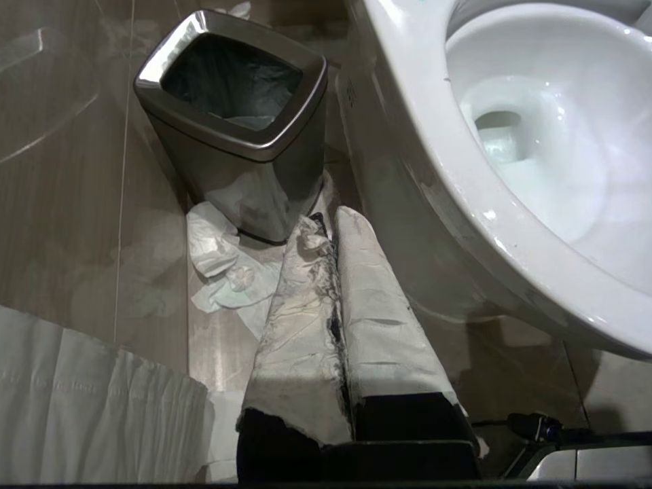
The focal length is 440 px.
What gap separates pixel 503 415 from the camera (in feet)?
2.167

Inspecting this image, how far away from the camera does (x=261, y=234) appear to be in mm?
767

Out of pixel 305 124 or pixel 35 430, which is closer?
pixel 35 430

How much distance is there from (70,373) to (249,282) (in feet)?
1.807

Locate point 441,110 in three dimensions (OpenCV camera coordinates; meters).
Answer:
(0.101, -0.118, 0.400)

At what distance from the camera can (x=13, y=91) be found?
0.322 metres

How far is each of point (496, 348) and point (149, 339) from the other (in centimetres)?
50.8

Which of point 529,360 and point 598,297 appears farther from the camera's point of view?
point 529,360

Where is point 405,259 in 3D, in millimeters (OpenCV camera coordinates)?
(122, 24, 701)

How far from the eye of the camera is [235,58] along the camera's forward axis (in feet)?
2.065

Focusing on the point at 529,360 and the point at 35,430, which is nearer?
the point at 35,430

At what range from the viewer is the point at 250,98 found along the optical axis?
68.0cm

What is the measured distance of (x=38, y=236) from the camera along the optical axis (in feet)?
1.103

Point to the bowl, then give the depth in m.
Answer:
[464, 224], 0.375 m

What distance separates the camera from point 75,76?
0.429 metres

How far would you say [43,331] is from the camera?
0.538 ft

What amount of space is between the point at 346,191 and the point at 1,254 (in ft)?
1.995

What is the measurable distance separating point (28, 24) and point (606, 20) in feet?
1.945
